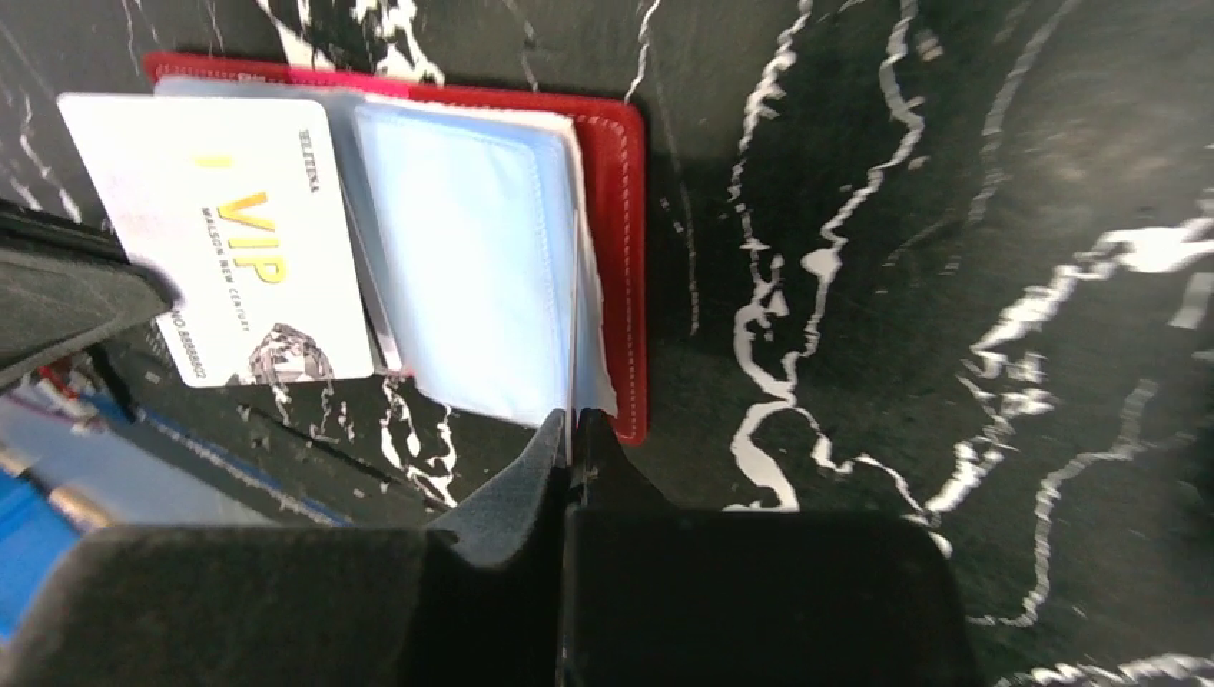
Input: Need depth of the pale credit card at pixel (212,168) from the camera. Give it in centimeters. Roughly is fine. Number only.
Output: 15
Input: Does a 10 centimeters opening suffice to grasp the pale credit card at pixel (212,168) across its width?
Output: yes
